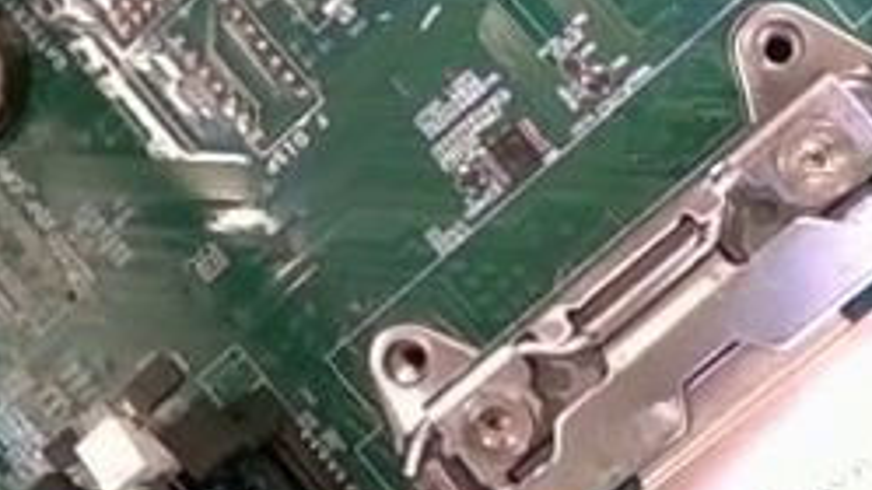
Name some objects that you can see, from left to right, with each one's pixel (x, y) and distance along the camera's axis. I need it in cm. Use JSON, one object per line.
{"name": "silver screw", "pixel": [502, 425], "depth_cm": 16.0}
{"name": "silver screw", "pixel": [817, 162], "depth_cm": 14.9}

